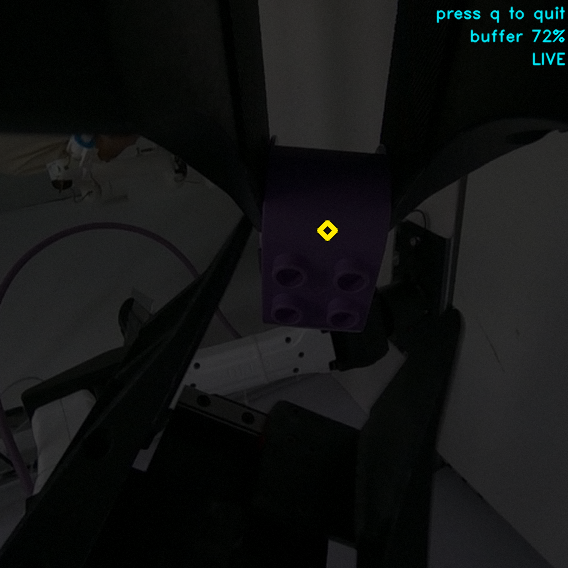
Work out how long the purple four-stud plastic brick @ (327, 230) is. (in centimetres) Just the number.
5.0
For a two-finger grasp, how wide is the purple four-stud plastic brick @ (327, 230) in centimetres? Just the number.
3.0
